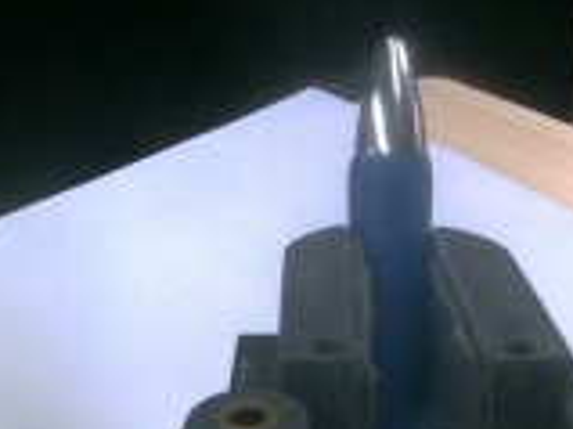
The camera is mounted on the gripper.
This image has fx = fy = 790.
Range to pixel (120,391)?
31.8 centimetres
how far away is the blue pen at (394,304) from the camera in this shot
9.0 centimetres
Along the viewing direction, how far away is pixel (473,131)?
50.0 centimetres
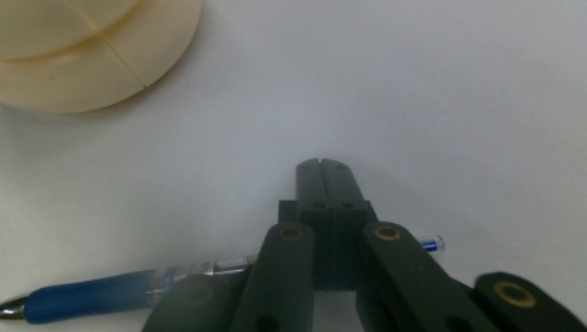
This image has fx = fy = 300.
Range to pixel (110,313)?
9.6 centimetres
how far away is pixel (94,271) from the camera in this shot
10.6 centimetres
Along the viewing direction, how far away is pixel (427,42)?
13.5 centimetres
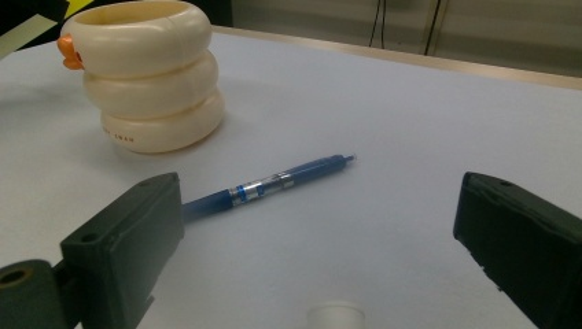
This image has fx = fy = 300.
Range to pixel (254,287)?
15.3 centimetres
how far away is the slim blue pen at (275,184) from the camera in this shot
20.1 centimetres
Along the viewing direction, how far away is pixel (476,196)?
8.4 centimetres
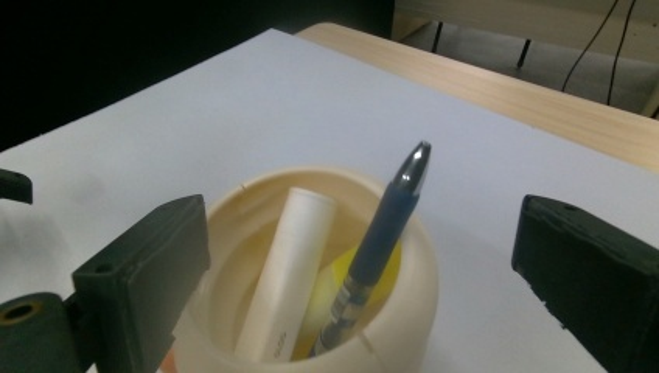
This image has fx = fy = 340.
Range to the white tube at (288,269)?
14.7 centimetres
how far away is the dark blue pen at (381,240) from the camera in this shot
11.5 centimetres
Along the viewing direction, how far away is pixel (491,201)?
24.4 centimetres
